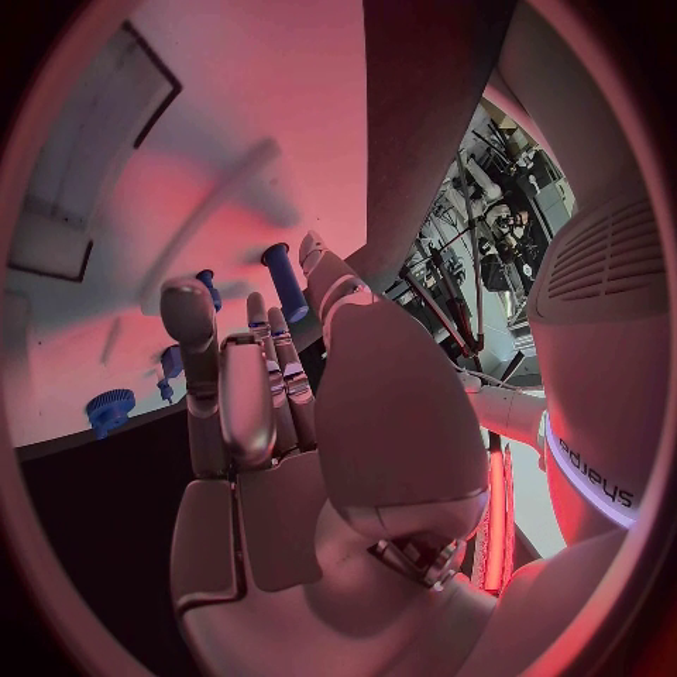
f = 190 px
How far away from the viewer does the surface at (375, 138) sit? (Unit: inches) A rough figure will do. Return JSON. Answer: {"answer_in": 4}
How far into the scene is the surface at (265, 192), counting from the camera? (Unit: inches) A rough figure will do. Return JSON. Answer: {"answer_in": 3}
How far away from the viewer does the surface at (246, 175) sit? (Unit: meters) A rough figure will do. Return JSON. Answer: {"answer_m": 0.07}
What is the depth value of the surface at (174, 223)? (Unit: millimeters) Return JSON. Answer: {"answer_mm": 64}
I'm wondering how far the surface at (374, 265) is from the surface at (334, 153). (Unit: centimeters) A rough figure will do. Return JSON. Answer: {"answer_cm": 25}
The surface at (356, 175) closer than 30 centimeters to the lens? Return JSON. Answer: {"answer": true}
